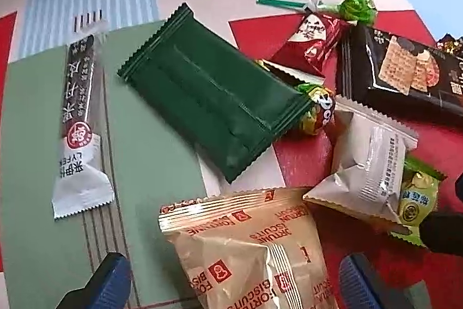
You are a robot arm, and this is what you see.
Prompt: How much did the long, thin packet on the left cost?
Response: Can't tell from the photo.

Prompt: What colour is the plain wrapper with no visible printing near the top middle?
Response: Dark green.

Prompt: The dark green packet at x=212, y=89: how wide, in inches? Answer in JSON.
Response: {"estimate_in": 2.0}

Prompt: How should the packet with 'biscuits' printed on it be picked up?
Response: Grip it gently so that whatever is inside doesn't get crushed.

